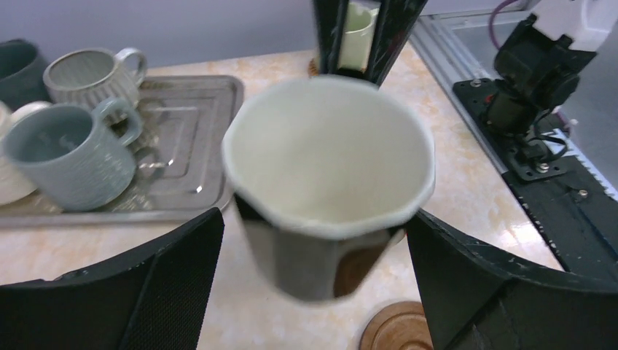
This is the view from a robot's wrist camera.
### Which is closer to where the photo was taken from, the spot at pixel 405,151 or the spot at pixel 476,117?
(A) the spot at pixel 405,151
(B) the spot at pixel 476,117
A

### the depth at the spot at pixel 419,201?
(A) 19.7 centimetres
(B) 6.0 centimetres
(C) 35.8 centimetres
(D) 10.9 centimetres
D

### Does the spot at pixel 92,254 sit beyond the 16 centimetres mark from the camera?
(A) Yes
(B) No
A

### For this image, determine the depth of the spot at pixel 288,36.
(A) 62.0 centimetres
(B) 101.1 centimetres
A

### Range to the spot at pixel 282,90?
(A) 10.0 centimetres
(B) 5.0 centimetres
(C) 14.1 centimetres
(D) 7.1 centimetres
C

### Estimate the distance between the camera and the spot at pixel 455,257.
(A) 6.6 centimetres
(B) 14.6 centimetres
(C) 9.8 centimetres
C

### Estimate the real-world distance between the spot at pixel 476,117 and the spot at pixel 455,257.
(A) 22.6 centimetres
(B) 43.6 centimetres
B

